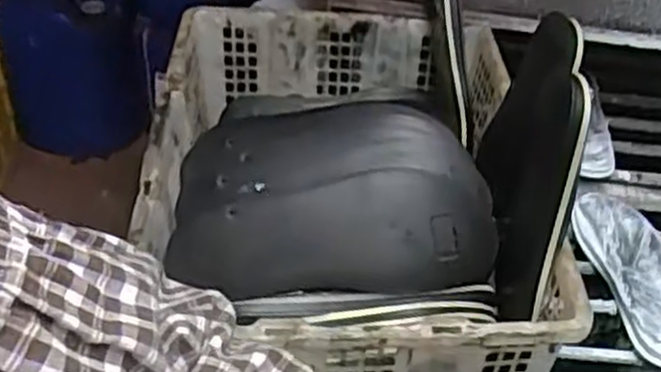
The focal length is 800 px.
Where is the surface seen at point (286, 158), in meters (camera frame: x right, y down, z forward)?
(-0.039, -0.025, 0.729)

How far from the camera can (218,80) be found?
3.242ft

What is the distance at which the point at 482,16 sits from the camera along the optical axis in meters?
0.971

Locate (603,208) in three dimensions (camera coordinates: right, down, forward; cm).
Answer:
(33.8, 2.8, 95.5)

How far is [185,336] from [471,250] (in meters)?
0.375

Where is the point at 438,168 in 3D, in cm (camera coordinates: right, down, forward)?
(9.7, -1.6, 70.9)

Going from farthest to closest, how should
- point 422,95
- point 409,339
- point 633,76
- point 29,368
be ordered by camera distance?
1. point 633,76
2. point 422,95
3. point 409,339
4. point 29,368

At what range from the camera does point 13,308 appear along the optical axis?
286 millimetres

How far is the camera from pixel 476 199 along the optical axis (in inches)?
27.32

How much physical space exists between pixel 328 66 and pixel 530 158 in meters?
0.337

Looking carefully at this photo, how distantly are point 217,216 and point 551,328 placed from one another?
291mm

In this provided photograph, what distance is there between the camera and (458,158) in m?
0.733

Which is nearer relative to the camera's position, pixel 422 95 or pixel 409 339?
pixel 409 339

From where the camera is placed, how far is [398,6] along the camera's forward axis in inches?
37.55

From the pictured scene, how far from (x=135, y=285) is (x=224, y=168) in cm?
42.2

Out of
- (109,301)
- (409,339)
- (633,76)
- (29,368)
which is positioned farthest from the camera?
(633,76)

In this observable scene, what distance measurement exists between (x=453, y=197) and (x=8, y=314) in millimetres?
458

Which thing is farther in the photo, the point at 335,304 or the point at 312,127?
the point at 312,127

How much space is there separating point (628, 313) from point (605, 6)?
0.376 metres

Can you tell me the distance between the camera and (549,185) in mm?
667

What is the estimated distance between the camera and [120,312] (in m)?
0.324

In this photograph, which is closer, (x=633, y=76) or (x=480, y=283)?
(x=480, y=283)

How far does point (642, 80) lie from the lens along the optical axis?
1.225 m
